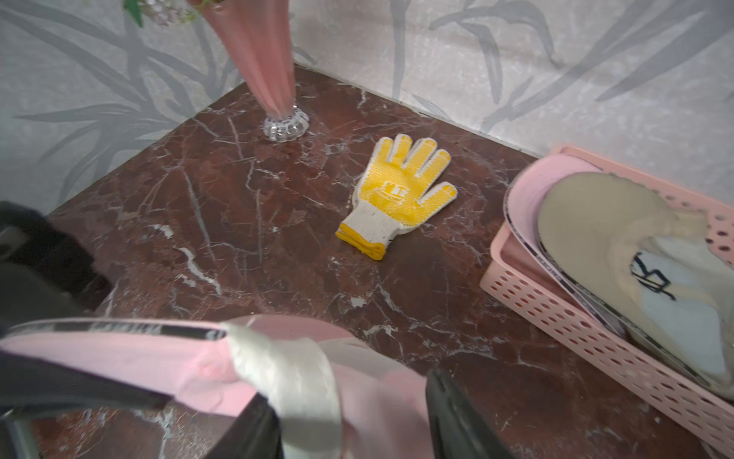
Given the surface at (541, 77) and the surface at (631, 33), the farther one from the lens is the surface at (541, 77).
The surface at (164, 150) appears at a camera distance of 53.0 cm.
Looking at the surface at (240, 190) and the surface at (409, 421), the camera sits closer to the surface at (409, 421).
The camera sees the surface at (135, 279) at a depth of 38.5 cm.
